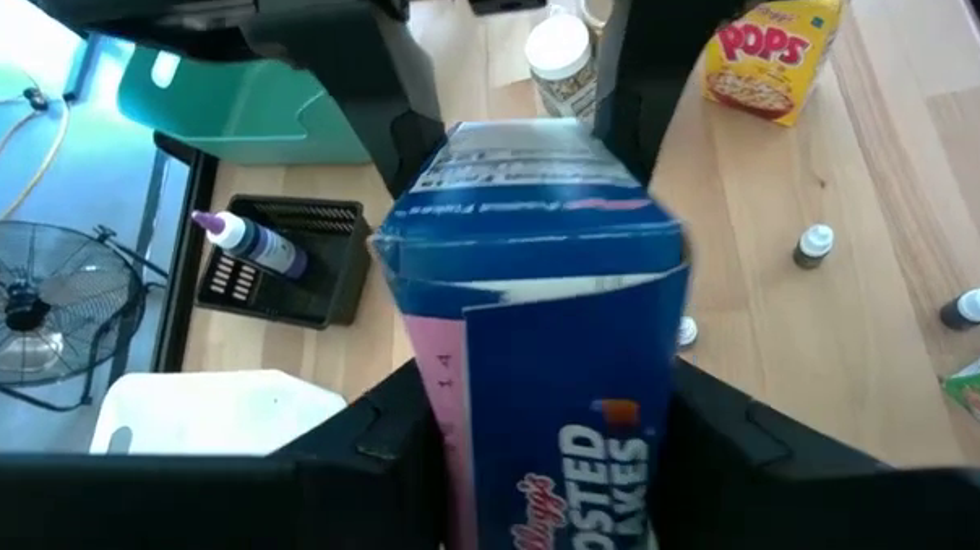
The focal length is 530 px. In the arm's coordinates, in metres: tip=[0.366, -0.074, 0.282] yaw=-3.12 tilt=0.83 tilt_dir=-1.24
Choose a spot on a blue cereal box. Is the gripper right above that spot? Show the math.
Blue cereal box: at (529, 247)
Going straight down, the gripper lands at: (538, 354)
Offset right in the image ≈ 0.012 m
Offset up in the image ≈ -0.001 m
Image right, in the arm's axes = (cos(yaw), sin(yaw)) = (cos(-3.12), sin(-3.12)) = (-1.000, -0.022)
Image up, in the arm's axes = (-sin(yaw), cos(yaw)) = (0.022, -1.000)
Move = offset right · image right + offset up · image up = 0.012 · (-1.000, -0.022) + (-0.001) · (0.022, -1.000) = (-0.012, 0.001) m
Target = tip + move = (0.366, -0.074) + (-0.012, 0.001) = (0.354, -0.073) m
Distance to move = √((-0.012)² + 0.001²) = 0.012 m
Lined up (within 0.02 m)? 0.012 < 0.02, so yes
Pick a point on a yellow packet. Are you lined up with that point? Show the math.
Yellow packet: at (768, 52)
Going straight down, the gripper lands at: (538, 354)
Offset right in the image ≈ 0.119 m
Offset up in the image ≈ 0.244 m
Image right, in the arm's axes = (cos(yaw), sin(yaw)) = (cos(-3.12), sin(-3.12)) = (-1.000, -0.022)
Image up, in the arm's axes = (-sin(yaw), cos(yaw)) = (0.022, -1.000)
Move = offset right · image right + offset up · image up = 0.119 · (-1.000, -0.022) + 0.244 · (0.022, -1.000) = (-0.114, -0.247) m
Target = tip + move = (0.366, -0.074) + (-0.114, -0.247) = (0.252, -0.321) m
Distance to move = √((-0.114)² + (-0.247)²) = 0.272 m
Lined up (within 0.02 m)? 0.272 ≥ 0.02, so no
